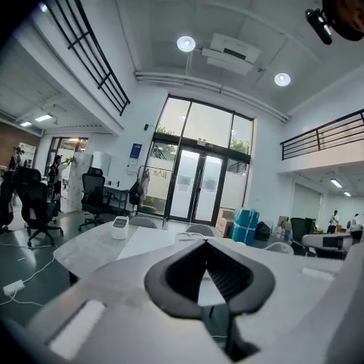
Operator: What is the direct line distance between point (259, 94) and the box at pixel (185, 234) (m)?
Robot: 4.815 m
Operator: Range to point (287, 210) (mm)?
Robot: 2766 mm
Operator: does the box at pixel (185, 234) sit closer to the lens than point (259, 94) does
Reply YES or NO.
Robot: YES
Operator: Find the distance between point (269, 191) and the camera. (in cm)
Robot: 282.8 cm
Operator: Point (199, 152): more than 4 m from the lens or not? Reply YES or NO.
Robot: NO
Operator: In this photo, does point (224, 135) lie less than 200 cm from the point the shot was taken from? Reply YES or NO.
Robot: NO
